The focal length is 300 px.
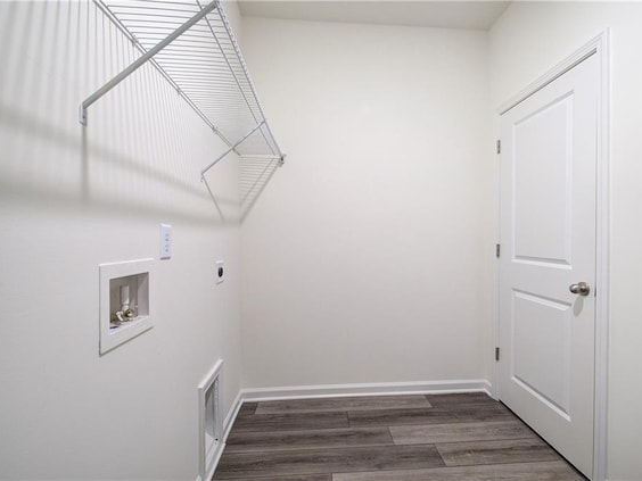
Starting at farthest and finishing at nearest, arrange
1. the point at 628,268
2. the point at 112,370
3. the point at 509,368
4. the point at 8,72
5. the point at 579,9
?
1. the point at 509,368
2. the point at 579,9
3. the point at 628,268
4. the point at 112,370
5. the point at 8,72

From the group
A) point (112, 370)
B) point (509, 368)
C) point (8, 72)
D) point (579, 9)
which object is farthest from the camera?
point (509, 368)

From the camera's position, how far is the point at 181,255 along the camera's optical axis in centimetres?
123

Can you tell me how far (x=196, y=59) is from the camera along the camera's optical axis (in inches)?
38.2

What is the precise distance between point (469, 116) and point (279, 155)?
1.43 m

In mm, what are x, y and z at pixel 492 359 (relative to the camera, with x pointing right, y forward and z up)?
(1252, 2116, -869)

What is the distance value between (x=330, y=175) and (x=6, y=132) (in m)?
1.75

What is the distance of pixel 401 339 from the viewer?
2.18 m

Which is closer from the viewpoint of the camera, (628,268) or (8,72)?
(8,72)

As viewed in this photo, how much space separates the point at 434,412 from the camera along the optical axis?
1.94m

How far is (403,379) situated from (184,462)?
4.93ft

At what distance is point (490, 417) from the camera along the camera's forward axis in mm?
1861

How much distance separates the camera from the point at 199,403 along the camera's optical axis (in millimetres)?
1364

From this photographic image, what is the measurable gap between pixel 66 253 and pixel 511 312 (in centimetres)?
223

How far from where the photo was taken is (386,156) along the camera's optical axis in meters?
2.16

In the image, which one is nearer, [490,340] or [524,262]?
[524,262]

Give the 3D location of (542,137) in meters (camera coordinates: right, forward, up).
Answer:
(1.26, 1.64, 0.59)

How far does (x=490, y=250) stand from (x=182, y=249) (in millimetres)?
1988

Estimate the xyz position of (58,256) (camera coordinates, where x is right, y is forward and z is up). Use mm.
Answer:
(-529, 644, -32)

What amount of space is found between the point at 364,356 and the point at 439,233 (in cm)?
106

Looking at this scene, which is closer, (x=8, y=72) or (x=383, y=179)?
(x=8, y=72)

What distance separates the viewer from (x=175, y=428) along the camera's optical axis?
1151 mm

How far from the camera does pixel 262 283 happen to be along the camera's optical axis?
2.17 m
